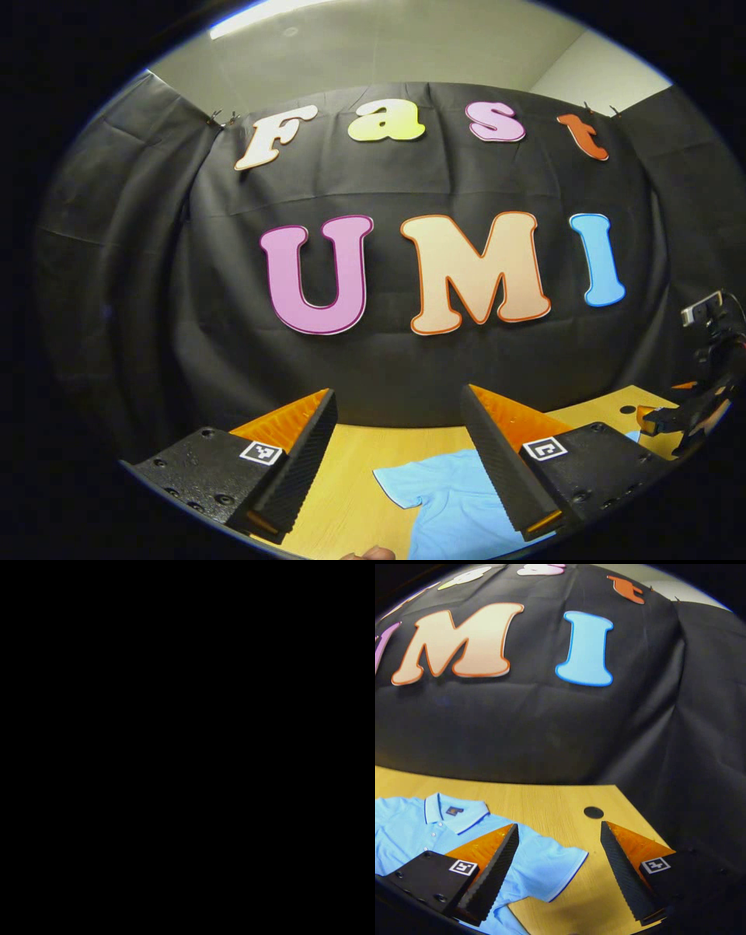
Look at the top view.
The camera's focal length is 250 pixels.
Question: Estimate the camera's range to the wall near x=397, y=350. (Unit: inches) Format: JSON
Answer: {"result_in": 21.3}

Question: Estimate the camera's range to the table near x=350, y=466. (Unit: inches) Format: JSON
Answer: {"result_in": 15.4}

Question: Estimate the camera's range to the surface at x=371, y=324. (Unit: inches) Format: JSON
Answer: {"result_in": 22.0}

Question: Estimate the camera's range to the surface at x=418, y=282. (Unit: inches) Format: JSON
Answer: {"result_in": 21.6}

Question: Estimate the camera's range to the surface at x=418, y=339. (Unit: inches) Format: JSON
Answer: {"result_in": 21.0}

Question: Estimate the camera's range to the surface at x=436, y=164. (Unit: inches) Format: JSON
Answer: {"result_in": 23.8}

